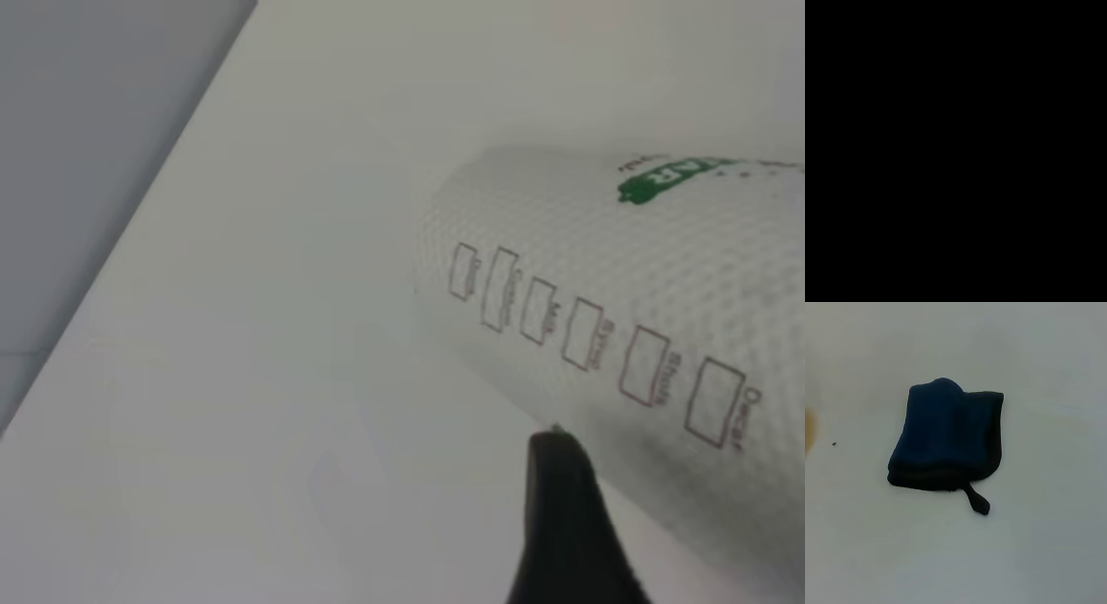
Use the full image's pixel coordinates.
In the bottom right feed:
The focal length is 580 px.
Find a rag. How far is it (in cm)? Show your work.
Position in the image: (945, 440)
Endpoints: (902, 429), (1001, 456)
Apparent span = sqrt((1001 - 902)^2 + (456 - 429)^2) = 103 px
True span ≈ 10.2 cm
Distance = focal length * true span / apparent span = 580 * 10.2 / 103 = 57.4 cm
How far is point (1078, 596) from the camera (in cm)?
48.1
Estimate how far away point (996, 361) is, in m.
0.64
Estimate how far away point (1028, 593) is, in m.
0.49
